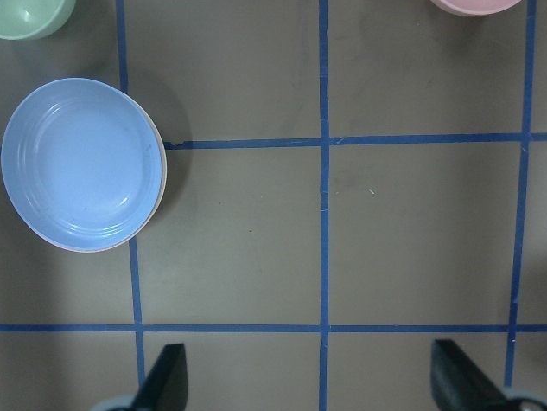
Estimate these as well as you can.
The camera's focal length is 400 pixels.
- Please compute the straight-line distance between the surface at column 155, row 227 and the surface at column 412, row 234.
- 32.3 centimetres.
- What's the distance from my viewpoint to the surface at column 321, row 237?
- 50.3 centimetres.
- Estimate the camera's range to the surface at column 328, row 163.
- 49.1 centimetres.
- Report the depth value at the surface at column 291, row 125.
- 48.7 centimetres.
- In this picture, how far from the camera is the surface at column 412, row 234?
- 49.3 centimetres.
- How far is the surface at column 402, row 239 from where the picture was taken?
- 49.5 centimetres.
